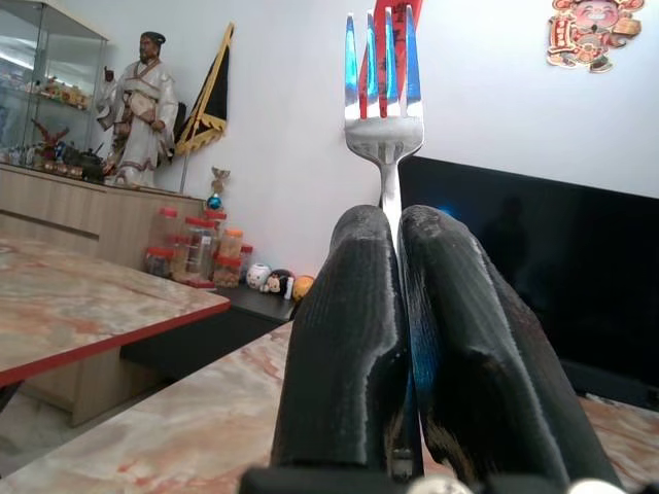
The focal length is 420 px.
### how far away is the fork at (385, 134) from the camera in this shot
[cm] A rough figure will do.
The depth is 12 centimetres.

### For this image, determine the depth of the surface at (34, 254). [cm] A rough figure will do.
Close to 93 centimetres.

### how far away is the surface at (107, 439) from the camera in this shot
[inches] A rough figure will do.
Somewhere near 14 inches.

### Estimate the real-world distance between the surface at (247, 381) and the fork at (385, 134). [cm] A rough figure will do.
About 47 centimetres, straight-line.

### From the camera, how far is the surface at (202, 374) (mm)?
Close to 516 millimetres.

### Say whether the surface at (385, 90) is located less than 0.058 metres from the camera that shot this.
No.

